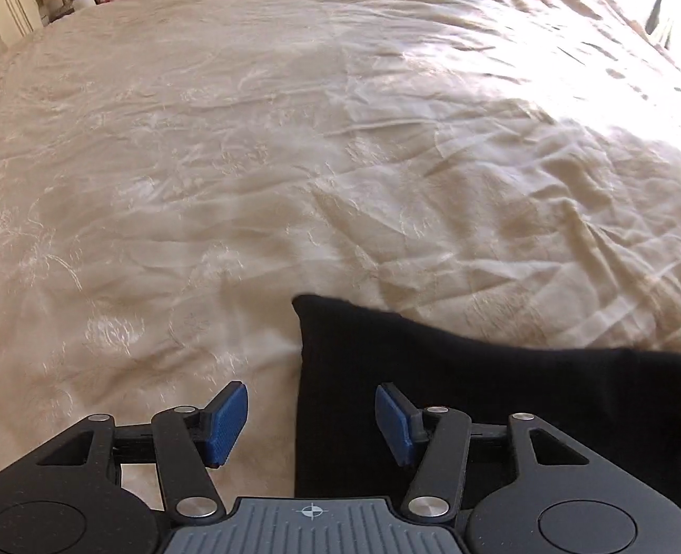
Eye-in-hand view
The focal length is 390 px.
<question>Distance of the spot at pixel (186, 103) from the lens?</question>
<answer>45.7 cm</answer>
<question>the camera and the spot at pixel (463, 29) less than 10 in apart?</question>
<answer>No</answer>
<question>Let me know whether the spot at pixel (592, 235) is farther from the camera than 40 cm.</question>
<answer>No</answer>
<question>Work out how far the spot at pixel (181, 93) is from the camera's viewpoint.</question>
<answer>47.8 cm</answer>
